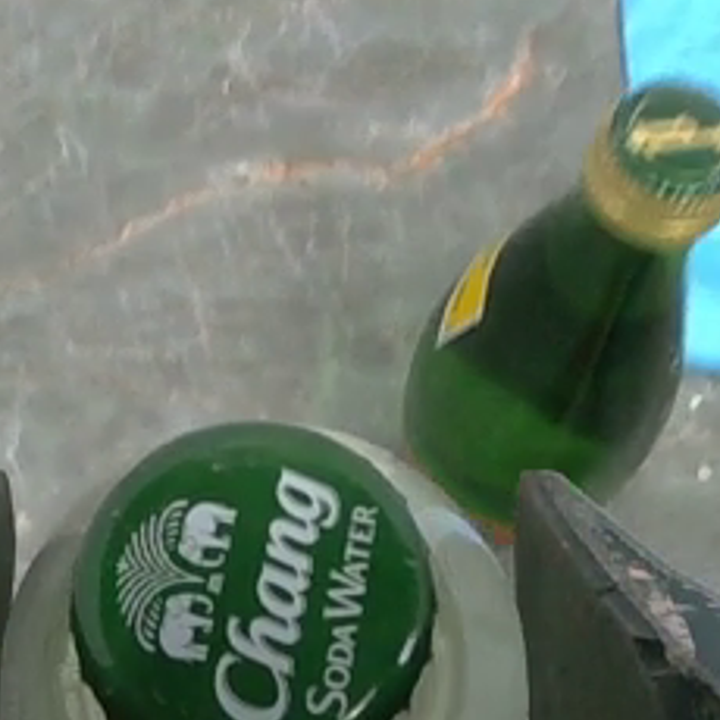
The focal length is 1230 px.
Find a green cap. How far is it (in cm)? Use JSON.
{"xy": [252, 571], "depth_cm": 12.2}
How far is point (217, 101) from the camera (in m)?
0.438
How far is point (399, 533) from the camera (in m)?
0.127
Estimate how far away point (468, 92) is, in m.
0.442
